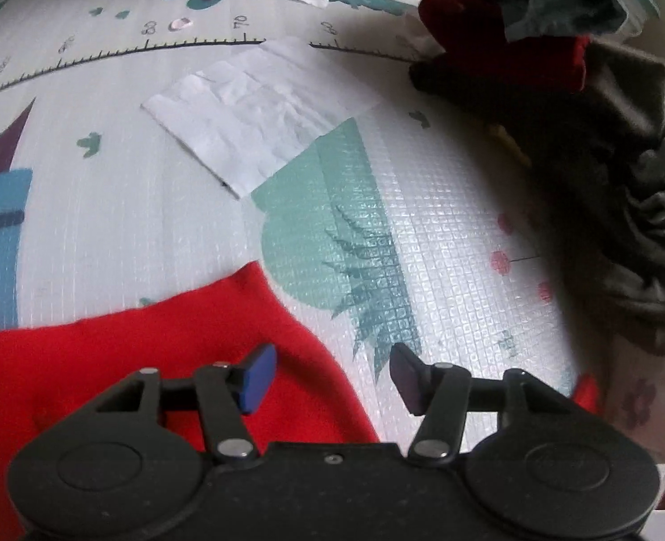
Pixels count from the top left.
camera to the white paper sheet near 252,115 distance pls About 235 mm.
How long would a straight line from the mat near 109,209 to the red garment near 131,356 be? About 99 mm.
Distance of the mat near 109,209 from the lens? About 179 mm.
